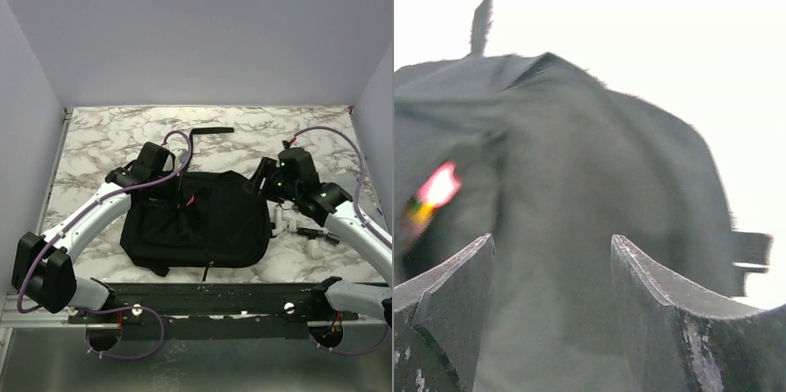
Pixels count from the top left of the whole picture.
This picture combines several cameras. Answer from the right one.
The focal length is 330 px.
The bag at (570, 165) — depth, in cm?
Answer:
Somewhere near 26.5 centimetres.
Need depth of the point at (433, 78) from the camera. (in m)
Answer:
It's 0.307 metres away.
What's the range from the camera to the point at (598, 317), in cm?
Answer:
27.3 centimetres from the camera.
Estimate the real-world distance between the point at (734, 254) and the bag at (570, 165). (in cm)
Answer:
They're about 15.2 centimetres apart.
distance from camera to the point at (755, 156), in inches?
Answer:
That's 10.7 inches.
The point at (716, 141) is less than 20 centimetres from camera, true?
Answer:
no
